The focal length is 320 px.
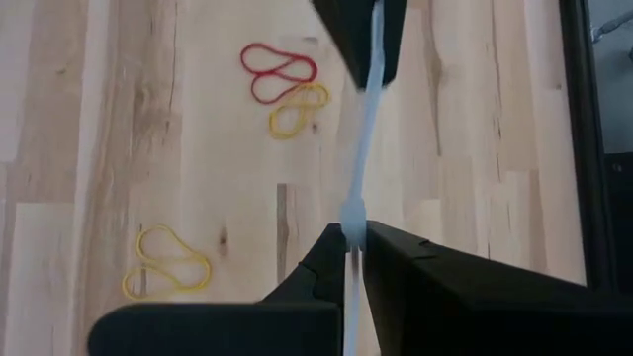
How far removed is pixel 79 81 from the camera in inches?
11.45

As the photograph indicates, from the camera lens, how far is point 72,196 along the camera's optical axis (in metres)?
0.280

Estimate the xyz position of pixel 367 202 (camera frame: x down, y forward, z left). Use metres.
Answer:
(0.024, 0.330, -0.051)

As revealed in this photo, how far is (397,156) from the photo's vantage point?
1.121 feet

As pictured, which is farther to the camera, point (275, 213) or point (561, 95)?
point (561, 95)

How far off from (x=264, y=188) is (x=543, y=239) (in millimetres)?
322

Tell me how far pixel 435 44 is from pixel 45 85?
0.394m

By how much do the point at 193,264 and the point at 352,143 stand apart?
0.635ft

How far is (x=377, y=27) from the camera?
0.313 feet

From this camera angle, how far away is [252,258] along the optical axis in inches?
11.97

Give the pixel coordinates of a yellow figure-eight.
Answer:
[166,275]

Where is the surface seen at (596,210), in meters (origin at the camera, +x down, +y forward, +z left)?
(0.036, 0.366, -0.323)

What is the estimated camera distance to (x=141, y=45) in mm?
304

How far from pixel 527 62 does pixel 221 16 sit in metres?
0.360

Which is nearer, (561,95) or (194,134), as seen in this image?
(194,134)

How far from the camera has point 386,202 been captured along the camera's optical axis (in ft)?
1.097

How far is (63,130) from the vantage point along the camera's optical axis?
284mm
